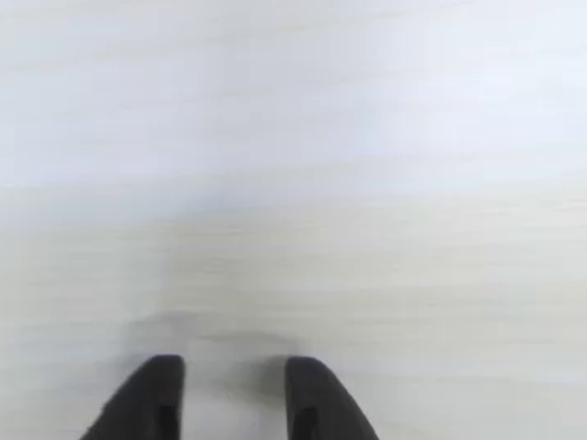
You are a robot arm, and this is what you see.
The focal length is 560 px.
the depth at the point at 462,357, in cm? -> 12.7 centimetres
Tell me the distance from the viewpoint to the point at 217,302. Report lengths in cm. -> 12.4 centimetres
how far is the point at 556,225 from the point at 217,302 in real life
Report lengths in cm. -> 7.0 centimetres
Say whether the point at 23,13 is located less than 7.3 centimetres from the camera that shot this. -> No
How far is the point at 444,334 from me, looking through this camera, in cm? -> 12.7 centimetres
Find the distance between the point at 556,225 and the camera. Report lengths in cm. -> 12.7 centimetres
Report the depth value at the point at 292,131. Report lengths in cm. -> 12.4 centimetres
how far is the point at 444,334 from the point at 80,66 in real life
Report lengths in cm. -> 9.8 centimetres
